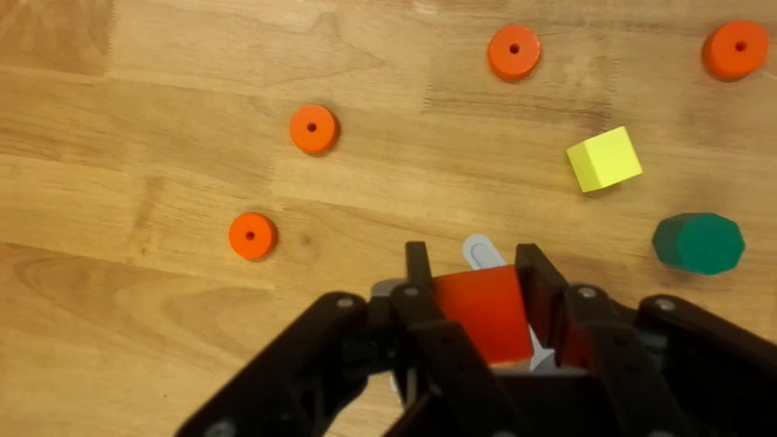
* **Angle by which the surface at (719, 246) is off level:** 4 deg
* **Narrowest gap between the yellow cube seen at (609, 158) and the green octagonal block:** 1.4 inches
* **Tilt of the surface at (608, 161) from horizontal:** 0 deg
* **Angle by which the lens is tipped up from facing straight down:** 8 deg
